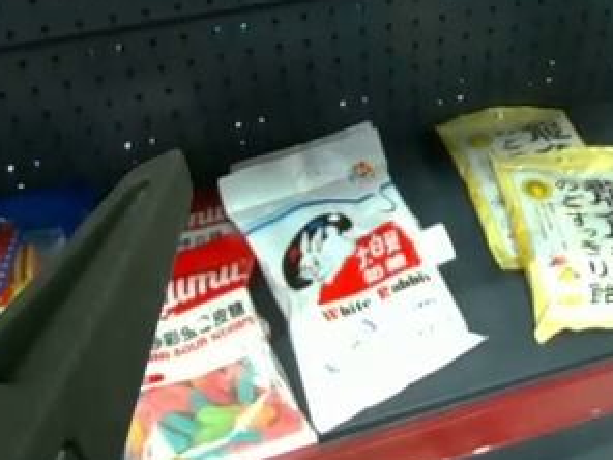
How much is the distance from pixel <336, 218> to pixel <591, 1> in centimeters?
32.8 cm
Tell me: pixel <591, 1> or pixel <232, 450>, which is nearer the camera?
Pixel <232, 450>
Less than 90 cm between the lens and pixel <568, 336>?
Yes
